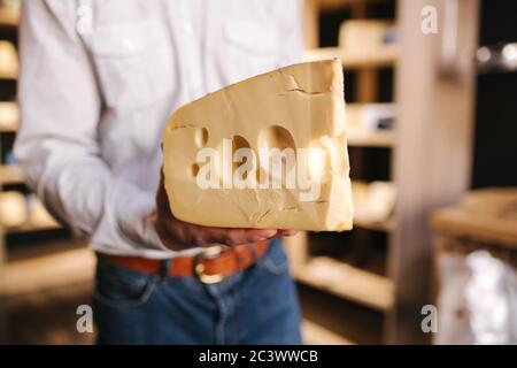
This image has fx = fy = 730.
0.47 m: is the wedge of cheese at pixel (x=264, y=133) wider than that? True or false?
False

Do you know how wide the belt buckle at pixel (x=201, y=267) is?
0.05 m

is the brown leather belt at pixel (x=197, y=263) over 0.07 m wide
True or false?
False

